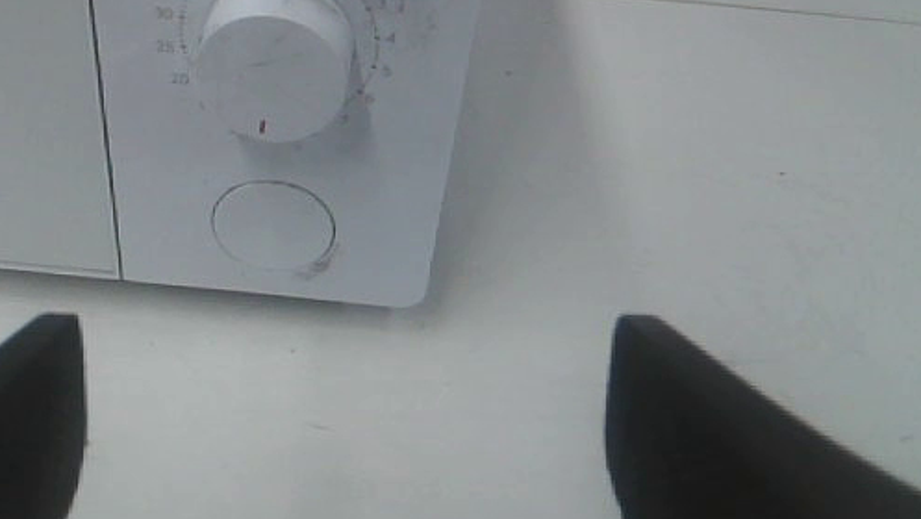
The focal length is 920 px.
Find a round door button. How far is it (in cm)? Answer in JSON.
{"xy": [273, 228], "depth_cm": 26.6}
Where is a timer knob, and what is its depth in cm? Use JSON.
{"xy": [277, 60], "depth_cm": 21.1}
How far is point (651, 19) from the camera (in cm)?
47.7
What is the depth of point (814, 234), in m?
0.354
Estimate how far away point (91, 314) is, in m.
0.293
